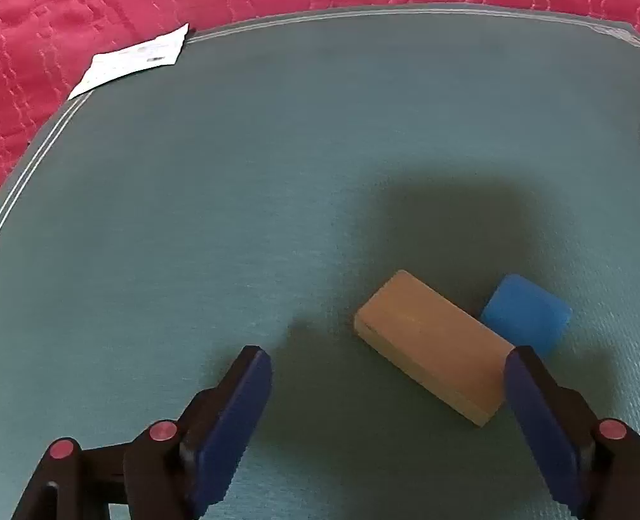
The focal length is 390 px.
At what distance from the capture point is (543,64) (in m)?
0.279

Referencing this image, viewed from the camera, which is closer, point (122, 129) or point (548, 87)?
point (548, 87)

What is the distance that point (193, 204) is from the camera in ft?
0.686

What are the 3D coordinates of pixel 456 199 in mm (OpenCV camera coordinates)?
(68, -30, 185)

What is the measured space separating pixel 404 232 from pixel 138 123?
242 millimetres

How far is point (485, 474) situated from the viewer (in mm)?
107

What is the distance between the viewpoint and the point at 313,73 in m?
0.292

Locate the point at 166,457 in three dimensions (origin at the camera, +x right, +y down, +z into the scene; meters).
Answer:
(-0.033, 0.040, 0.070)

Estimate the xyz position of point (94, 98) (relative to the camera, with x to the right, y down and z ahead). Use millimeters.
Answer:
(-251, -167, 347)

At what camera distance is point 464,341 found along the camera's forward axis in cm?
12.4

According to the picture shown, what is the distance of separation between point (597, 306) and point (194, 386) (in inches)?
6.65

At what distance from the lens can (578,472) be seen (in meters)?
0.055

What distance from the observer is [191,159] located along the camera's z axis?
9.36 inches

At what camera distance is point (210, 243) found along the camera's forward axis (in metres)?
0.188

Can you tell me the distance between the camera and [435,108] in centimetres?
24.0

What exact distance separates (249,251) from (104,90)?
325 millimetres

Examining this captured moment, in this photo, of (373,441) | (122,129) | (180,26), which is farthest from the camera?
(180,26)

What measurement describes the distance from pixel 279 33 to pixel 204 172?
238mm

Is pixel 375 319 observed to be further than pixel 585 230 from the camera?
No

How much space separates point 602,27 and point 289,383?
1.882 feet

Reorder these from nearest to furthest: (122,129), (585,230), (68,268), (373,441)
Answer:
(373,441) → (585,230) → (68,268) → (122,129)

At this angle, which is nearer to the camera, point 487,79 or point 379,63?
point 487,79

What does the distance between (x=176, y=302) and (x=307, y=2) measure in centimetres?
41.2
